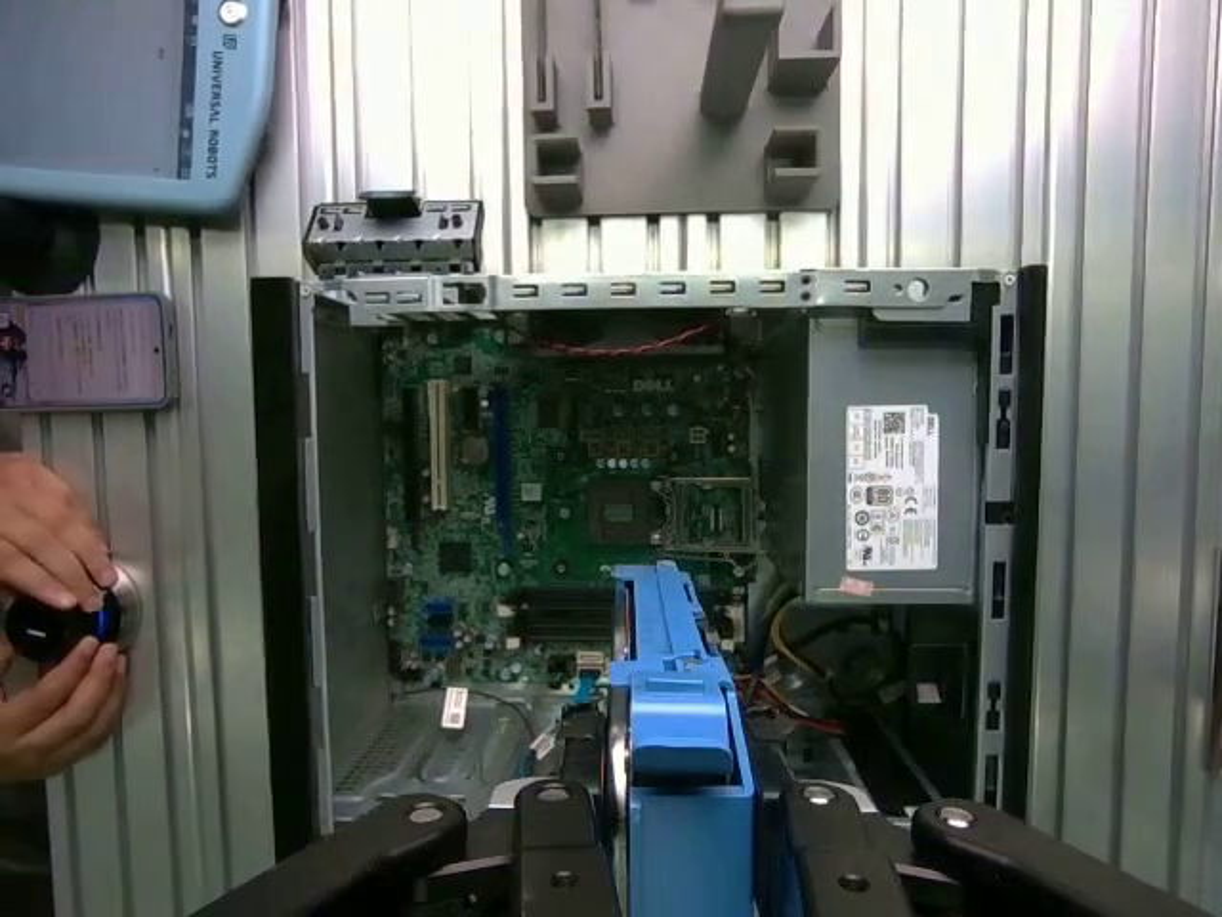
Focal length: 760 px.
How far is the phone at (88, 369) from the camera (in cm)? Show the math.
Physical size ≈ 7.7 cm
Opposite edges: (87, 297), (89, 410)
Apparent size = √((89 − 87)² + (410 − 297)²) = 113 px
Depth = focal length × physical size / apparent size = 760 × 7.7 / 113 = 51.8 cm
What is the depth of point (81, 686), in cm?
50.4
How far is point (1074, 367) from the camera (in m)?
0.498
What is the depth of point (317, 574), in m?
0.360
